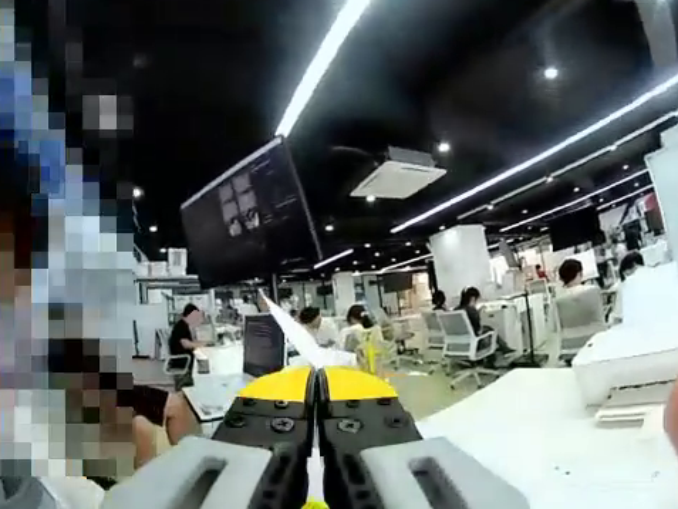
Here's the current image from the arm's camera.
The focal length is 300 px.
Depth to pixel column 203, row 403, please. Answer in meters. Leave out the unit.
Answer:
0.72
Say the depth of pixel column 206, row 29. Answer in meters. Leave out the unit.
Answer:
1.46
Checking: how far is pixel column 560, row 275 from my camera right now? Answer in meters. Leave out the unit.
Answer:
1.98
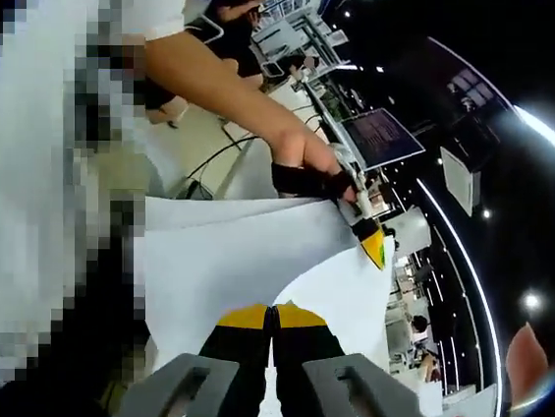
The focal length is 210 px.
Depth to pixel column 326, row 54, please. Answer in meters. Leave out the unit.
Answer:
3.50
Say the depth of pixel column 274, row 143. Answer in meters. Leave out the unit.
Answer:
0.24
Checking: how far is pixel column 260, row 175 from my camera right now? Answer in meters. Leave out the unit.
Answer:
0.33
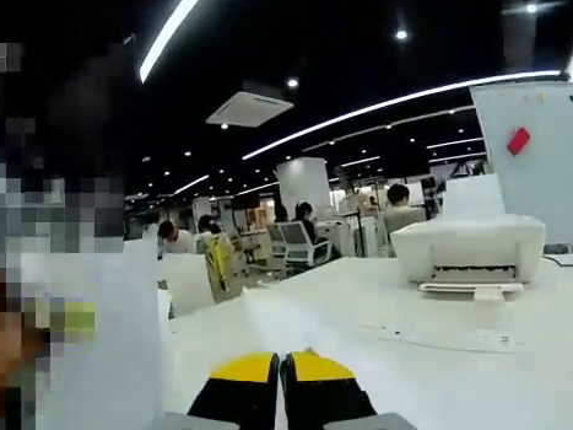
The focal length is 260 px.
Depth to pixel column 241, row 111, please. Answer in meters. Leave out the unit.
Answer:
3.33
Say the depth of pixel column 465, row 420. Answer in meters. Leave out the unit.
Answer:
0.15
Checking: how far is pixel column 423, row 85 from my camera right now? Answer in meters. Leave out the unit.
Answer:
3.38
